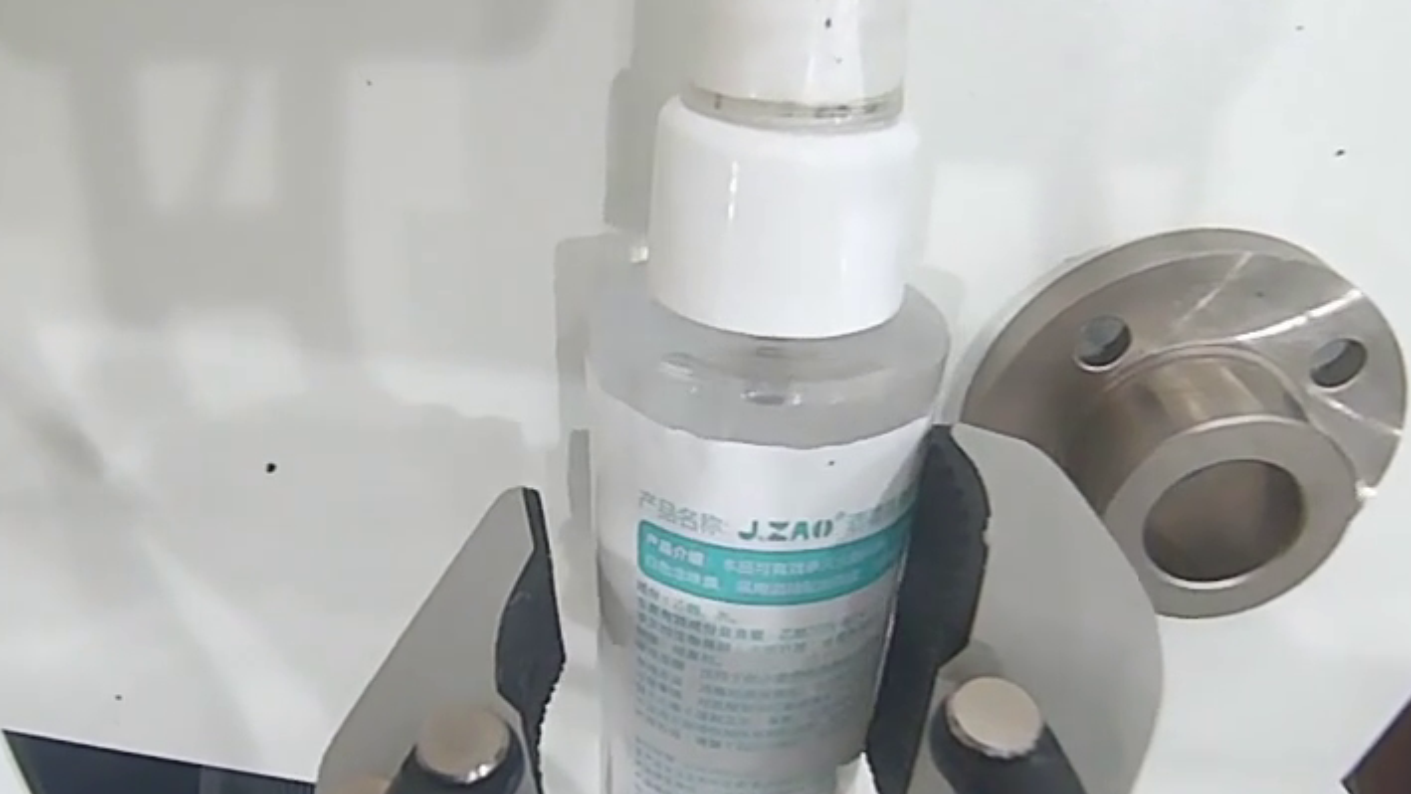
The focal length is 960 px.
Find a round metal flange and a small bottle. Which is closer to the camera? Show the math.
Round metal flange: pixel (1210, 385), depth ≈ 11.0 cm
Small bottle: pixel (767, 363), depth ≈ 8.9 cm
Depths: 8.9 < 11.0
Closer: small bottle
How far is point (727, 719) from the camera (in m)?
0.105
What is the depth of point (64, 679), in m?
0.175
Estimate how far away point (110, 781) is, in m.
0.667
